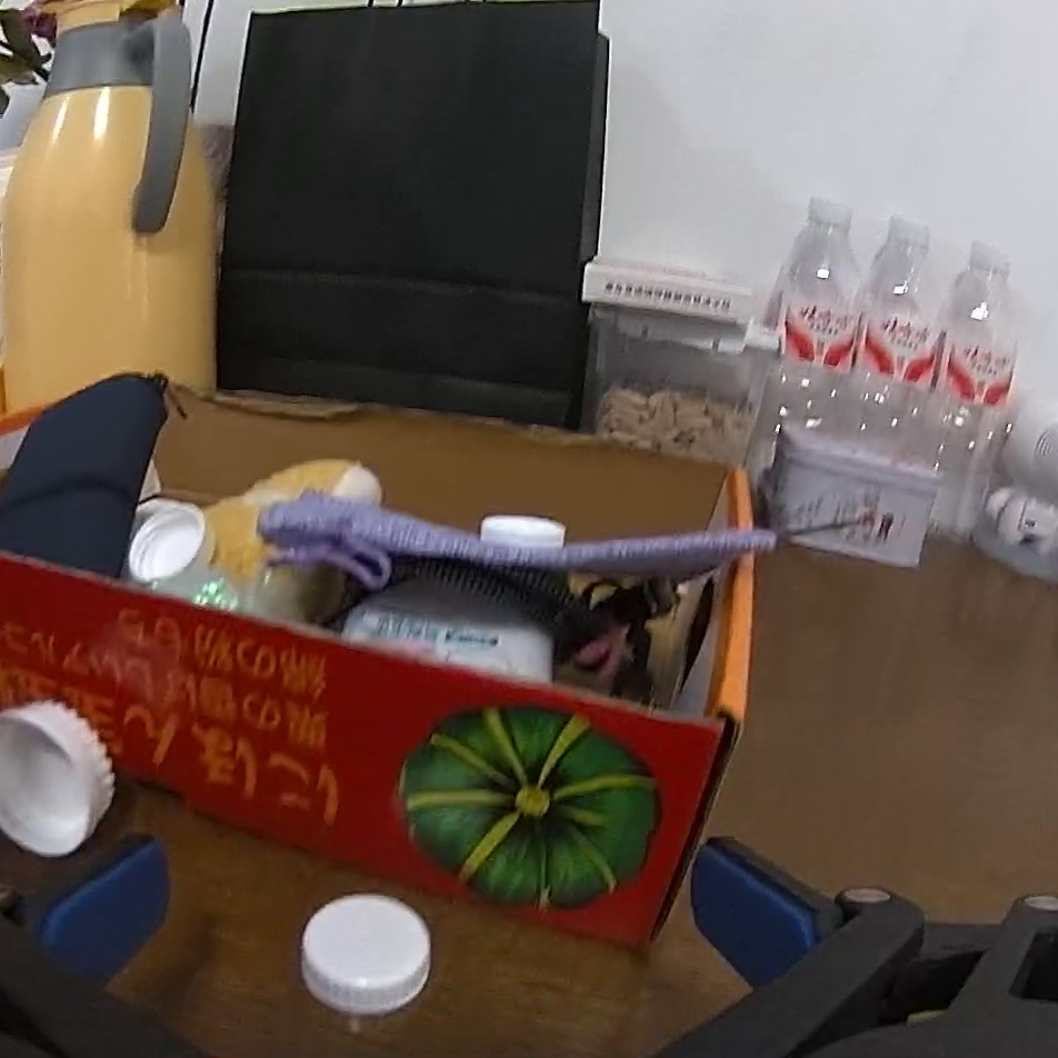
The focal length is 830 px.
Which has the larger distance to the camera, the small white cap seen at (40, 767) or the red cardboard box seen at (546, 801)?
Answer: The small white cap lies farther out.
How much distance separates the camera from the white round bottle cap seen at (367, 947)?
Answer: Its depth is about 17.9 centimeters.
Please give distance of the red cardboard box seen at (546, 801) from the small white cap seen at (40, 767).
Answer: They're about 13.5 centimeters apart.
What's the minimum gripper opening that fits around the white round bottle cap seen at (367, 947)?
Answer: I'd put it at 2.9 centimeters.
